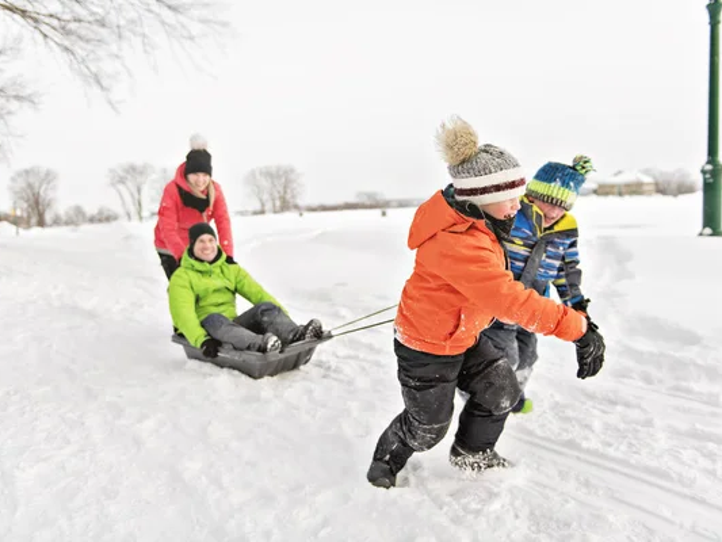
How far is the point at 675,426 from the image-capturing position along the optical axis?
115 inches

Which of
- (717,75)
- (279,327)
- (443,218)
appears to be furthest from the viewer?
(717,75)

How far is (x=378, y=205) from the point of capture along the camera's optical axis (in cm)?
3428

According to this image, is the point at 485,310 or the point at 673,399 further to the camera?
the point at 673,399

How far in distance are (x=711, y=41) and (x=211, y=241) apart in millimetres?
5209

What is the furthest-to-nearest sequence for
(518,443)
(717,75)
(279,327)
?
(717,75) → (279,327) → (518,443)

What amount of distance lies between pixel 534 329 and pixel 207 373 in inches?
103

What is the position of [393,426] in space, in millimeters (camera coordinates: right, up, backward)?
(147, -702, -2519)

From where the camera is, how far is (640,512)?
2.20m

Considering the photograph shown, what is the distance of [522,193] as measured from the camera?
223 cm

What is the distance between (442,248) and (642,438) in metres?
1.60

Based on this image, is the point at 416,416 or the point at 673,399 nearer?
the point at 416,416

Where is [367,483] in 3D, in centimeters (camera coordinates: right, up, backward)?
(3, -94, -246)

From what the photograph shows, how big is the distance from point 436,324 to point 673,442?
1.48 meters

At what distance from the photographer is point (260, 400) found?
3.45 metres

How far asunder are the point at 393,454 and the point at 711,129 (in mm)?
5152

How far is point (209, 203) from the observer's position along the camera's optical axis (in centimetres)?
488

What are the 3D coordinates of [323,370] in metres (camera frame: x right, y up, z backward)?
(-0.28, -0.73, -4.08)

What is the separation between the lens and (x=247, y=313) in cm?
429

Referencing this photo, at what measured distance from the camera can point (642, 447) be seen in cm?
272

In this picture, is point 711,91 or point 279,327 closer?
point 279,327

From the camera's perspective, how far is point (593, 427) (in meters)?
2.97

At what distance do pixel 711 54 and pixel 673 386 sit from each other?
389 cm
